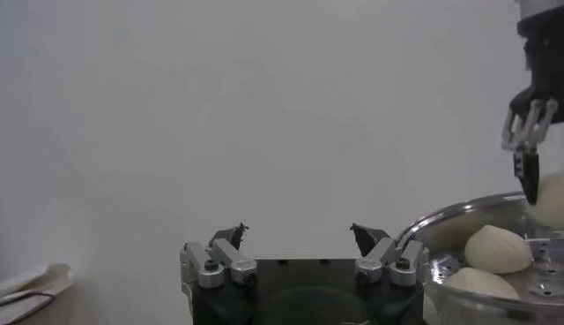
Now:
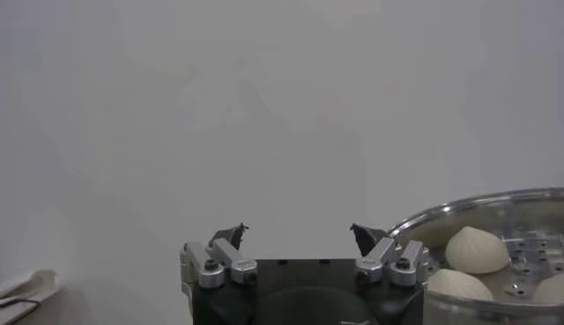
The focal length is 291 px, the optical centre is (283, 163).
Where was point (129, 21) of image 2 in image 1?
[144, 16]
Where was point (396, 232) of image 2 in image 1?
[414, 229]
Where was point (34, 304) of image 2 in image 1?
[49, 297]
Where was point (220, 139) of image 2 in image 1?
[233, 136]
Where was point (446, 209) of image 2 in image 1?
[467, 207]
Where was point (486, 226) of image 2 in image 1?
[506, 225]
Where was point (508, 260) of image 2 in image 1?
[531, 260]
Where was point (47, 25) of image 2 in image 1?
[62, 20]
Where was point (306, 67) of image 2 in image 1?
[320, 63]
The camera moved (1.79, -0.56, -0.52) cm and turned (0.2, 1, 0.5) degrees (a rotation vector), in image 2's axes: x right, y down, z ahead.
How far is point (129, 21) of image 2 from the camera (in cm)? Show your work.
Match in image 1: (144, 16)
Lens distortion: small
Without the rotation = (144, 16) rotated by (-0.2, -1, -0.5) degrees = (137, 17)
Parallax in x = 137 - 129 = 8 px, too small to triangulate
Estimated depth ~ 60.0 cm
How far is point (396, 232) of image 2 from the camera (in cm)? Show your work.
Match in image 1: (414, 229)
Lens distortion: small
Without the rotation = (414, 229) rotated by (-0.2, -1, -0.5) degrees = (409, 228)
Parallax in x = 409 - 396 = 13 px
Pixels from centre = 409 - 283 = 126 px
Depth = (focal length * move right - pixels from centre * move ahead) / parallax = (291 * 1.79 - 126 * (-0.52)) / 13 = (520.89 - (-65.52)) / 13 = 586.41 / 13 = 45.1 cm
